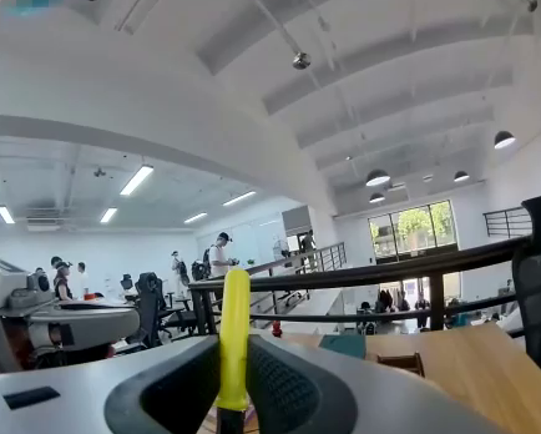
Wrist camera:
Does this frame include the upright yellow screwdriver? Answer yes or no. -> Yes.
